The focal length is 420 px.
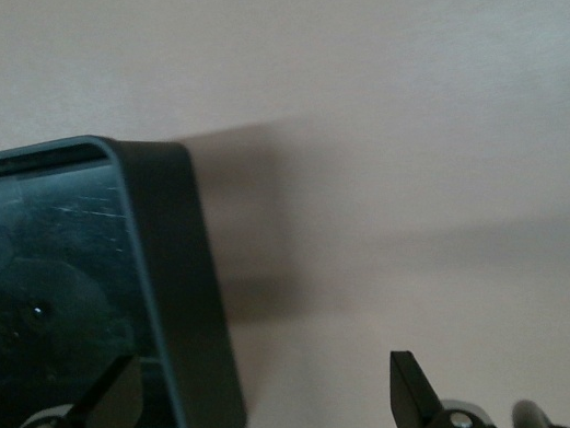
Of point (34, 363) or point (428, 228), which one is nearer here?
point (428, 228)

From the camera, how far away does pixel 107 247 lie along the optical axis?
300 mm

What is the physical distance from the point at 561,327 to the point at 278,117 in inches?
8.94

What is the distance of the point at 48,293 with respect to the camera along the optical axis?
1.056 ft

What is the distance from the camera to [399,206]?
0.270 m

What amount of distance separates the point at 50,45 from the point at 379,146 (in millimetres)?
234

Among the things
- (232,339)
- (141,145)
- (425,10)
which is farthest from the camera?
(232,339)

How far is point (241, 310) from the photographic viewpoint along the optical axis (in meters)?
0.306

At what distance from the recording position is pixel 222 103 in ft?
0.906

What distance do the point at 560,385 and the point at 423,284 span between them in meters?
0.113

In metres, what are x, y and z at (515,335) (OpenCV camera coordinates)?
(0.152, 0.080, 0.274)

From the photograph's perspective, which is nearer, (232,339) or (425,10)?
(425,10)

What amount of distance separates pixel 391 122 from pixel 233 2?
12.3cm

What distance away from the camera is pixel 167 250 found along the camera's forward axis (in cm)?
21.6

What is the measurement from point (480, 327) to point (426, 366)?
0.046 meters

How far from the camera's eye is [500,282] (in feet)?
0.882

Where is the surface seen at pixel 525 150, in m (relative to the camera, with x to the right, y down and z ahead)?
(0.144, -0.038, 0.248)

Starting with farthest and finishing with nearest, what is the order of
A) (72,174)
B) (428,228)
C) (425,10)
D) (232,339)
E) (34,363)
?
(34,363)
(232,339)
(72,174)
(428,228)
(425,10)

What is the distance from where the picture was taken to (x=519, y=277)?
0.873 feet

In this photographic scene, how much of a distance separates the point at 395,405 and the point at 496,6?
0.724 ft

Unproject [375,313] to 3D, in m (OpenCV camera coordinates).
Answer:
(0.062, 0.068, 0.290)

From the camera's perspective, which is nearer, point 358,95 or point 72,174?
point 358,95

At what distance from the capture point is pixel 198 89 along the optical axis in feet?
0.910
